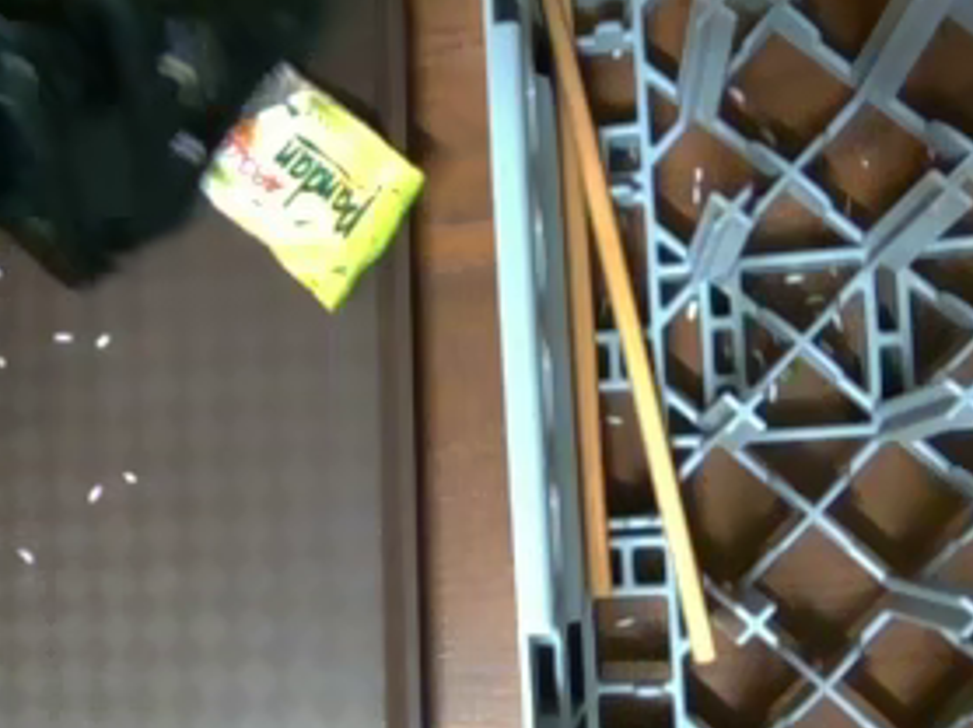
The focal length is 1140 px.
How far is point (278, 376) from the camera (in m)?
0.406
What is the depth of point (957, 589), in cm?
33.7
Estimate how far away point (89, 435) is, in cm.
42.2
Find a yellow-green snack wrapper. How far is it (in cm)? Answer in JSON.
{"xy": [309, 180], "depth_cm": 38.4}
